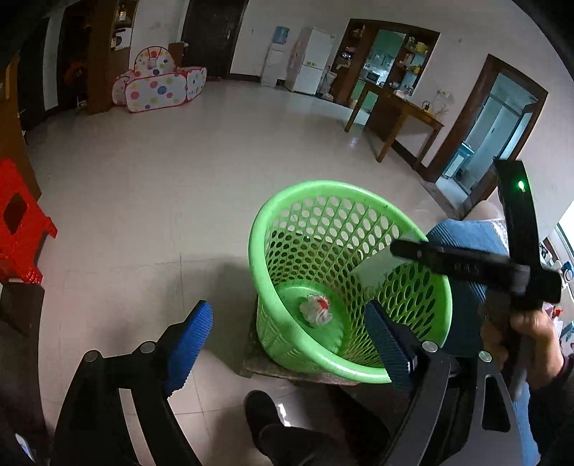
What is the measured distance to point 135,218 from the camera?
91.6 cm

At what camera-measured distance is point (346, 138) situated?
7.670 feet

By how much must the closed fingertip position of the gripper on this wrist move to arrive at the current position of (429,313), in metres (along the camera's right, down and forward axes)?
(0.189, 0.057, 0.106)

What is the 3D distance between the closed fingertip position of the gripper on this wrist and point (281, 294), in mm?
309

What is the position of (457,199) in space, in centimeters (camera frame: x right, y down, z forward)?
(244.3, -62.4, 241.5)

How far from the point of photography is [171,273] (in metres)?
0.81

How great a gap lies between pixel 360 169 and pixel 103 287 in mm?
2067

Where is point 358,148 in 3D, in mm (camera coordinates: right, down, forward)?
(807, -1074, 2238)

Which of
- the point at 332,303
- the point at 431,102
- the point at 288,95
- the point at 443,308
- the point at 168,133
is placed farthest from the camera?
the point at 288,95

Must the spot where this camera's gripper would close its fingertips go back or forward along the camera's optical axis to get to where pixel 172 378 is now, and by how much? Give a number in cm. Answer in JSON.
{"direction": "back", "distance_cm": 6.9}

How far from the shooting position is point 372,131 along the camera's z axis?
117.40 inches

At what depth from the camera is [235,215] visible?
3.624 ft

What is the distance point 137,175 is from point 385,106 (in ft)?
10.77

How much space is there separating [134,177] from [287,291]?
1243mm

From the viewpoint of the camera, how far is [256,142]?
1686mm

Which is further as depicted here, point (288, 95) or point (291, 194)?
point (288, 95)

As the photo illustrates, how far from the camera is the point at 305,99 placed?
3.21 m

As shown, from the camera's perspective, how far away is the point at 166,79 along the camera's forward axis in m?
1.59

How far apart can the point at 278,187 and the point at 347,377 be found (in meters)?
1.30

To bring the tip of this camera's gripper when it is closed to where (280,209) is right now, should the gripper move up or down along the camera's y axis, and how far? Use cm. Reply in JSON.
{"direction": "up", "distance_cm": 7.5}

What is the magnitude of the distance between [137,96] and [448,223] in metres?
2.71

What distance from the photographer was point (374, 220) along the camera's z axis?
33.7 cm

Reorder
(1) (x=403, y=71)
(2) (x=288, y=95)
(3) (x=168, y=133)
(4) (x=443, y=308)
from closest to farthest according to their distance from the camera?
(4) (x=443, y=308)
(3) (x=168, y=133)
(1) (x=403, y=71)
(2) (x=288, y=95)

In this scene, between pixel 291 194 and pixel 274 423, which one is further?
pixel 274 423

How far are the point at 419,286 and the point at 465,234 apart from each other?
144mm

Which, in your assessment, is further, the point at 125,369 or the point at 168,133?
the point at 168,133

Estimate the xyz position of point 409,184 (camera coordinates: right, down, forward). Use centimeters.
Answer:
(133.3, -64.5, 207.4)
